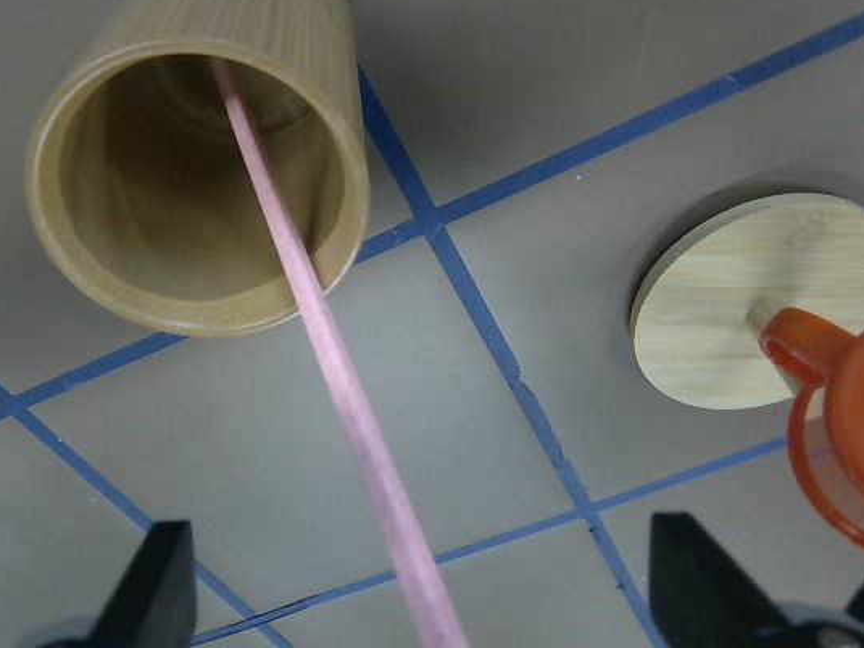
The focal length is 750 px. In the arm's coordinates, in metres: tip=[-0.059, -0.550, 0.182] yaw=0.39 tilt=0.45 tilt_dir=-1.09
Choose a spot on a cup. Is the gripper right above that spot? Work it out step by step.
Cup: at (144, 211)
Where the gripper would land: (416, 531)
Error right in the picture ≈ -0.071 m
Error up in the picture ≈ 0.029 m
Picture right, in the arm's axes = (cos(yaw), sin(yaw)) = (cos(0.39), sin(0.39)) = (0.925, 0.380)
Picture up, in the arm's axes = (-sin(yaw), cos(yaw)) = (-0.380, 0.925)
Move = error right × picture right + error up × picture up = -0.071 × (0.925, 0.380) + 0.029 × (-0.380, 0.925) = (-0.077, 0.000) m
New position = tip + move = (-0.059, -0.550) + (-0.077, 0.000) = (-0.136, -0.550) m
Length of the move = √((-0.077)² + 0.000²) = 0.077 m
Lined up (within 0.02 m)? 0.077 ≥ 0.02, so no
